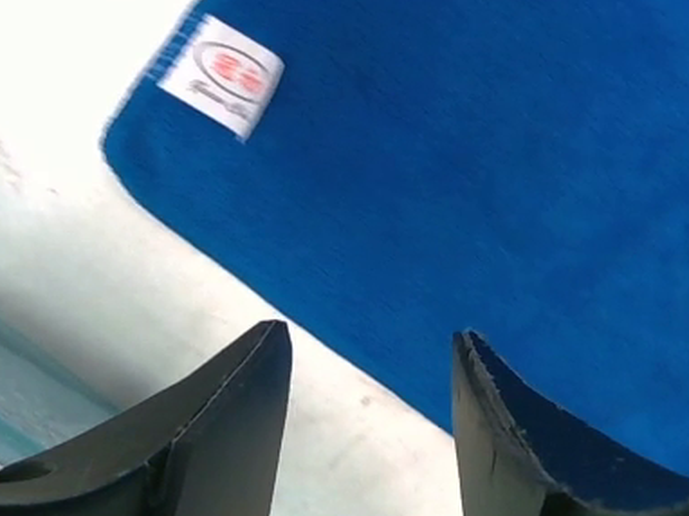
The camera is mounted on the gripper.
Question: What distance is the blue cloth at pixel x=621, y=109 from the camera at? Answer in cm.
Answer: Around 21.4cm.

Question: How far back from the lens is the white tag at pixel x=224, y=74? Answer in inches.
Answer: Roughly 7.9in from the viewpoint.

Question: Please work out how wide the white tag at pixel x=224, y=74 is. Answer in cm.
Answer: Looks like 2.7cm.

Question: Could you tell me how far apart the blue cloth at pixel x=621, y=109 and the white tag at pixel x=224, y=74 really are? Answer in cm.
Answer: It comes to 11.8cm.

